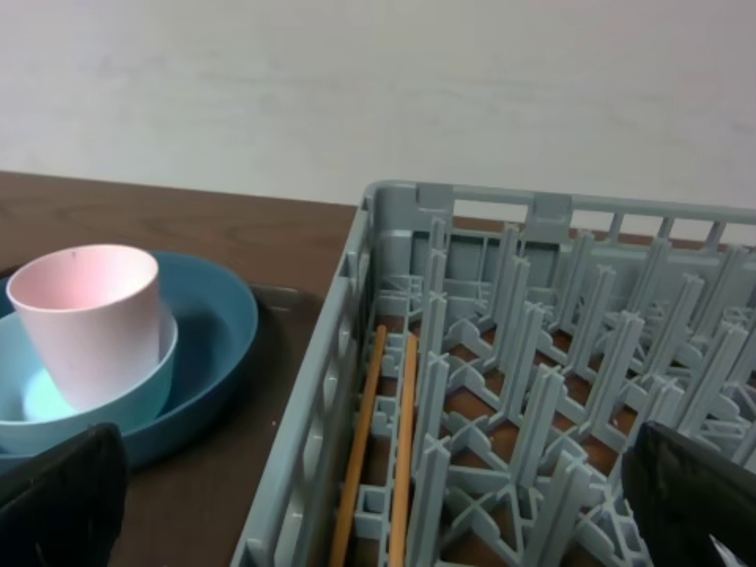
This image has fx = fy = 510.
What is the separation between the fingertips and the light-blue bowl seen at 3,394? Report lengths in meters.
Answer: about 0.289 meters
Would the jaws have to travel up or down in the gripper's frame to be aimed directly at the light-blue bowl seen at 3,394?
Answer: down
